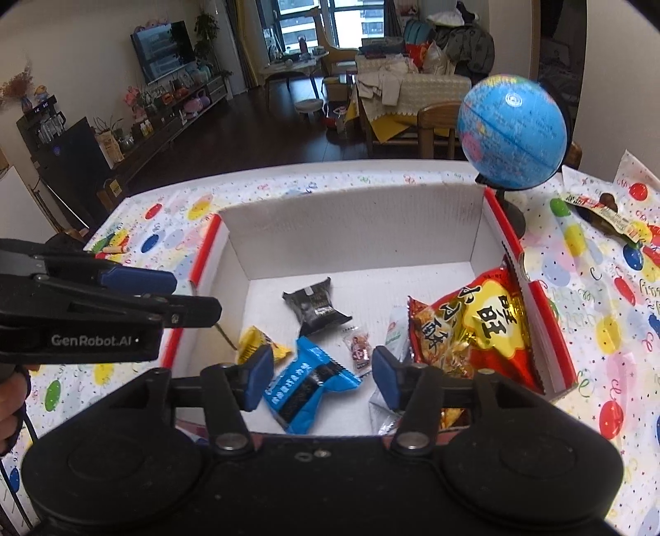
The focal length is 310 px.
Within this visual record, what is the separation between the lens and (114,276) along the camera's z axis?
0.159 m

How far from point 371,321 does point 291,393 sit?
119 millimetres

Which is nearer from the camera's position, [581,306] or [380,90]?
[581,306]

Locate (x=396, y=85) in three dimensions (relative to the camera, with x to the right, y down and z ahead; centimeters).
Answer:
(42.1, -113.1, 149.1)

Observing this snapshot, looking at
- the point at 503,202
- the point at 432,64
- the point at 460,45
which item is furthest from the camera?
the point at 432,64

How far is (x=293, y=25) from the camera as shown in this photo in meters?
3.435

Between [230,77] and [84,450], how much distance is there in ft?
16.248

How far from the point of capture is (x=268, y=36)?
3.589 metres

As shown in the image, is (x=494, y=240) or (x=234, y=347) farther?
(x=234, y=347)

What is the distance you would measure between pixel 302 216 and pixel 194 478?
0.926 feet

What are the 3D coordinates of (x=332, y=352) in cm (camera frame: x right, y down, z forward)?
(0.8, 7.0, 29.7)

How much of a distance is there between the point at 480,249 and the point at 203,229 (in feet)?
1.329

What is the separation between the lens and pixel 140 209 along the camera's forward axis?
566 mm

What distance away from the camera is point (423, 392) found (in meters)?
0.078

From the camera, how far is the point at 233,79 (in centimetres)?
375.4

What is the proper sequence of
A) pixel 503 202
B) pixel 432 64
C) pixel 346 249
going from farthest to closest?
pixel 432 64
pixel 503 202
pixel 346 249

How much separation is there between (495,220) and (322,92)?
366.1 cm

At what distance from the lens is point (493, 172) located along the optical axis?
0.936 ft

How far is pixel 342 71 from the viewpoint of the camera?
3.614 meters

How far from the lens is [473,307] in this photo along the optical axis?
0.557 feet

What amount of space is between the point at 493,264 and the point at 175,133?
340.0cm

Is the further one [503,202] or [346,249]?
[503,202]

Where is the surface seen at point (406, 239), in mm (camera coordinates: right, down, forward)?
(89, -45, 323)
